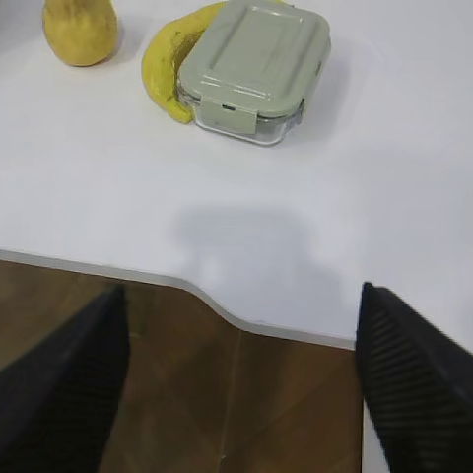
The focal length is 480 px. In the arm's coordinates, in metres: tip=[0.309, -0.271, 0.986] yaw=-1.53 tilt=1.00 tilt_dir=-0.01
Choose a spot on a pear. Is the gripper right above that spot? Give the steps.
Pear: pixel (79, 27)
Spot straight below the gripper: (212, 439)
Error right in the image: about -0.121 m
Error up in the image: about 0.327 m
Image right, in the arm's axes = (cos(yaw), sin(yaw)) = (cos(-1.53), sin(-1.53)) = (0.041, -0.999)
Image up, in the arm's axes = (-sin(yaw), cos(yaw)) = (0.999, 0.041)
Move = error right * image right + error up * image up = -0.121 * (0.041, -0.999) + 0.327 * (0.999, 0.041) = (0.322, 0.134) m
Goal = tip + move = (0.309, -0.271) + (0.322, 0.134) = (0.631, -0.137) m
Distance to move = sqrt(0.322^2 + 0.134^2) = 0.349 m
Lined up (within 0.02 m)? 0.349 >= 0.02, so no
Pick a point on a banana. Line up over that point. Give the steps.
Banana: pixel (175, 39)
Spot straight below the gripper: (212, 439)
Error right in the image: about -0.038 m
Error up in the image: about 0.328 m
Image right, in the arm's axes = (cos(yaw), sin(yaw)) = (cos(-1.53), sin(-1.53)) = (0.041, -0.999)
Image up, in the arm's axes = (-sin(yaw), cos(yaw)) = (0.999, 0.041)
Move = error right * image right + error up * image up = -0.038 * (0.041, -0.999) + 0.328 * (0.999, 0.041) = (0.326, 0.051) m
Goal = tip + move = (0.309, -0.271) + (0.326, 0.051) = (0.635, -0.220) m
Distance to move = sqrt(0.326^2 + 0.051^2) = 0.330 m
Already lined up (within 0.02 m)? 0.330 >= 0.02, so no
